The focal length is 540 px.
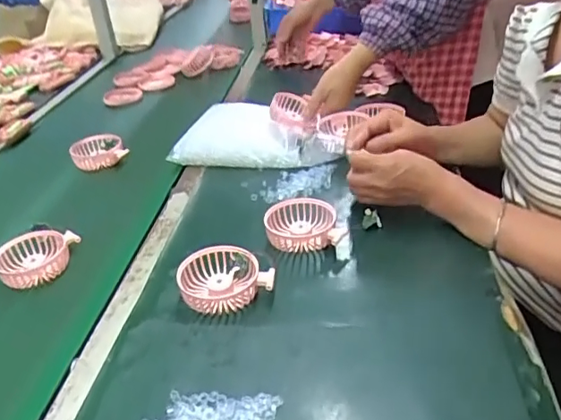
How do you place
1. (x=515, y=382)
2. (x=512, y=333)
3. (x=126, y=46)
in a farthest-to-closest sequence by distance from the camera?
(x=126, y=46)
(x=512, y=333)
(x=515, y=382)

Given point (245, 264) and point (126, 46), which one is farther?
point (126, 46)

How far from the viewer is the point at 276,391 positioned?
1.579 feet

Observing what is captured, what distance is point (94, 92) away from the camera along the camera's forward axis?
4.422 ft

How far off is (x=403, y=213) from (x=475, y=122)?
0.241m

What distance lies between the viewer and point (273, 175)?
0.831m

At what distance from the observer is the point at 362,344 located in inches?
21.27

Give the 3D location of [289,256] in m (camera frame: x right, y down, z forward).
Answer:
(0.011, 0.058, 0.663)

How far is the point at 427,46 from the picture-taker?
94.6 centimetres

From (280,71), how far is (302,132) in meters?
0.441

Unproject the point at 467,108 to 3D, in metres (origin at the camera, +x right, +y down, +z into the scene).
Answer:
(0.360, -0.196, 1.045)

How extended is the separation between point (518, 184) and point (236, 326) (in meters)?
0.417

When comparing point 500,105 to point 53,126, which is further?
point 53,126

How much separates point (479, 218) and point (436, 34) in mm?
436

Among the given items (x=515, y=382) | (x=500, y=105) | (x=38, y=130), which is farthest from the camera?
(x=38, y=130)

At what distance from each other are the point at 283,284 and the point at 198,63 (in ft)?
2.765

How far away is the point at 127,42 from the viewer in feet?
4.889

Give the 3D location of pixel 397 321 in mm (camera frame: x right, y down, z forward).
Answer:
(122, 116, 566)

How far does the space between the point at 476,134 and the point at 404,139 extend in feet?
0.421

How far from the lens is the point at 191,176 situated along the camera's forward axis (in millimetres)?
871

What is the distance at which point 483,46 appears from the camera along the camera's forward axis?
0.988m

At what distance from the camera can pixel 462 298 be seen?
585 mm
